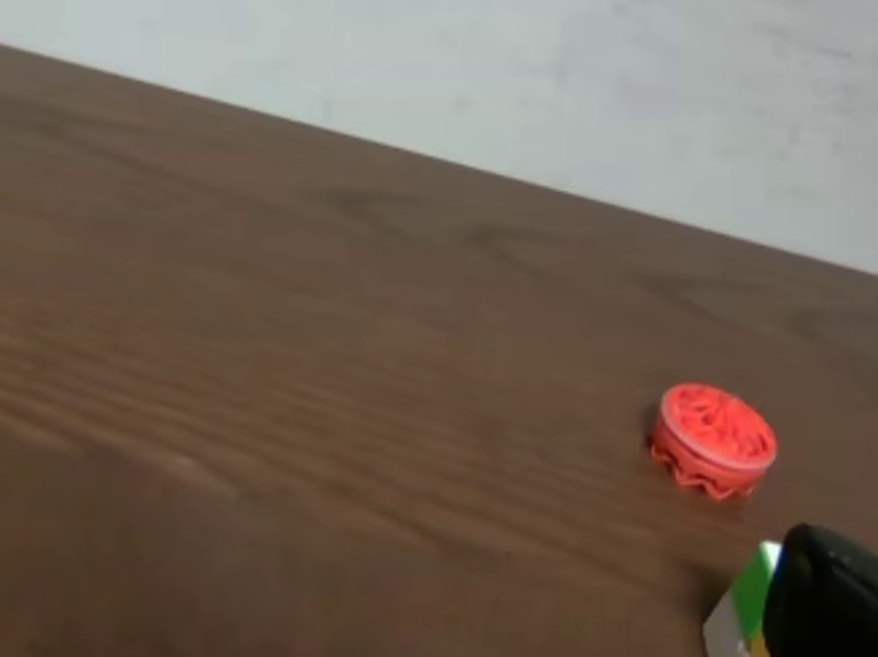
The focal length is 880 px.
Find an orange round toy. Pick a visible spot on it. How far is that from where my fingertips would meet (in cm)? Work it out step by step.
Where the fingertips would meet: at (332, 573), depth ≈ 9.5 cm
Orange round toy: at (715, 440), depth ≈ 37.5 cm
Forward = object depth - fingertip depth = 37.5 - 9.5 = 28.0 cm
Right of the fingertips ≈ 16.2 cm
Down from the fingertips ≈ 4.2 cm
Straight-line distance = sqrt(forward^2 + right^2 + down^2) = sqrt(28.0^2 + 16.2^2 + 4.2^2) = 32.6 cm
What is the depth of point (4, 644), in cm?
25.6
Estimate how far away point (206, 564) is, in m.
0.29
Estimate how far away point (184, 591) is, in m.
0.28
